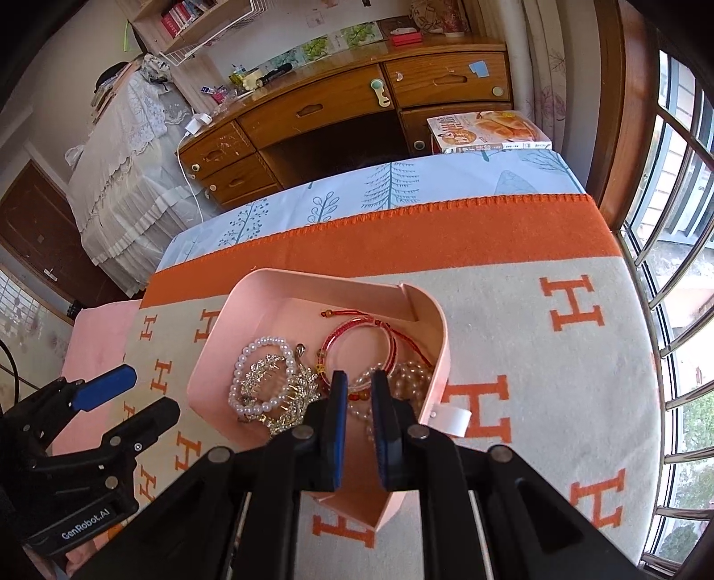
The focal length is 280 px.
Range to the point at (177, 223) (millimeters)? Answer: Depth: 1019 millimeters.
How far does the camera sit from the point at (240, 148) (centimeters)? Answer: Maybe 78.7 centimeters.
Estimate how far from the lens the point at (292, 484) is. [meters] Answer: I'd say 0.058 meters.
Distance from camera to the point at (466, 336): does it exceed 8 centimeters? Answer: Yes
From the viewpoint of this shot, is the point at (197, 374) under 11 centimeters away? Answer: No
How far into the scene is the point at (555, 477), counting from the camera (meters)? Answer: The camera is 0.111 meters from the point at (555, 477).
